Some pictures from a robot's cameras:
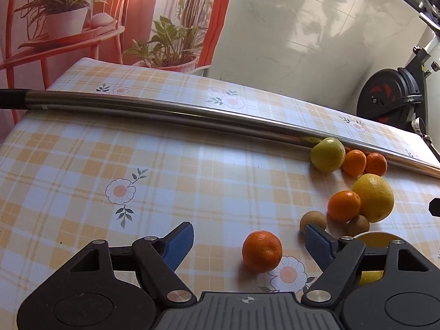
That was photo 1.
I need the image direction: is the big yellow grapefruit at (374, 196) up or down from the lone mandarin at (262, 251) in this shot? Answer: up
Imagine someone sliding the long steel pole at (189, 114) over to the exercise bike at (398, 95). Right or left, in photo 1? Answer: right
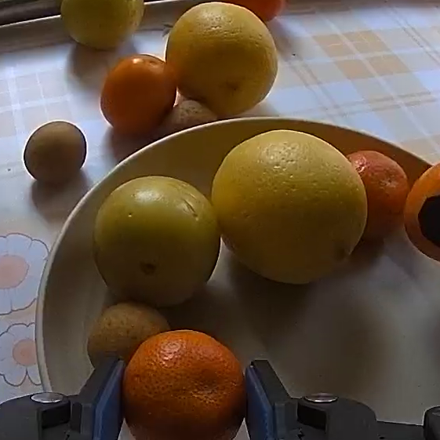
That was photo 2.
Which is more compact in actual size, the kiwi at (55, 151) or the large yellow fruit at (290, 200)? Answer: the kiwi
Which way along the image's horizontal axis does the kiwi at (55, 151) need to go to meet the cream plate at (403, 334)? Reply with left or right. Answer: right
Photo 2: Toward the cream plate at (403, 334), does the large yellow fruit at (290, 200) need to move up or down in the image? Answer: down
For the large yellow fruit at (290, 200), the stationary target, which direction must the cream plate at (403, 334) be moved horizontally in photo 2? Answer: left
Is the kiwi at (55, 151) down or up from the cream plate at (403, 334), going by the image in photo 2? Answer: up
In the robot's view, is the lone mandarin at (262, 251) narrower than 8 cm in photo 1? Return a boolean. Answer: true
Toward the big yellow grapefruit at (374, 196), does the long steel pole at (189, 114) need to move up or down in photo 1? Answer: down
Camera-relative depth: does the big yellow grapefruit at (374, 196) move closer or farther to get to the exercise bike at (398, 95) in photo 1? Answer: farther
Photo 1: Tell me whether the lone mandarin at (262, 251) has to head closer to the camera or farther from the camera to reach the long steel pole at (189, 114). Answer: farther
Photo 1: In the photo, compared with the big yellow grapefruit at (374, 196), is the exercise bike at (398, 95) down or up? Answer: up
